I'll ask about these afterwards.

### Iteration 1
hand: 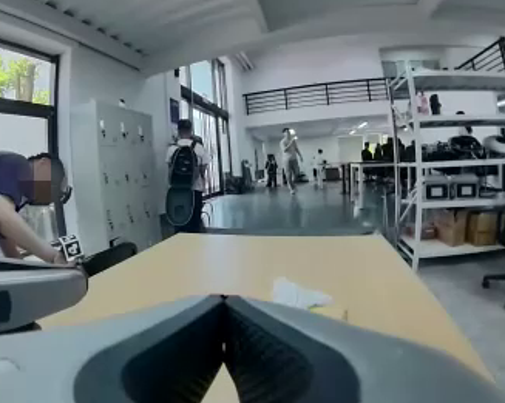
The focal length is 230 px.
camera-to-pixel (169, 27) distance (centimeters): 214

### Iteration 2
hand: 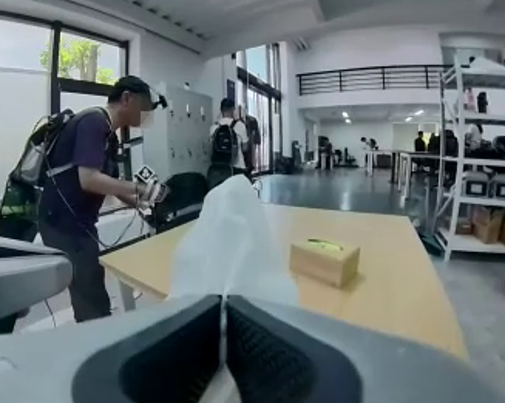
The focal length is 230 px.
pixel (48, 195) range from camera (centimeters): 80
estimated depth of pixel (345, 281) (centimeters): 56
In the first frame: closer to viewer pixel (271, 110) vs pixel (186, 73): pixel (186, 73)
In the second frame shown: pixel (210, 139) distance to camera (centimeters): 284
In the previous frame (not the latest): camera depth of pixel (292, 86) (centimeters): 458
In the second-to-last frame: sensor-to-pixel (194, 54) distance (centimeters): 252
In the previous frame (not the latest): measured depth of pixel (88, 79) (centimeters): 196
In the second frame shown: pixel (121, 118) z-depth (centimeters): 96
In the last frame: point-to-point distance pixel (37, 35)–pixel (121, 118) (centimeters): 186
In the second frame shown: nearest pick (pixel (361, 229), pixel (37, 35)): pixel (361, 229)
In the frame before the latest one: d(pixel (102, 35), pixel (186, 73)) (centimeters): 217
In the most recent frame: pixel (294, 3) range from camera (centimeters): 216
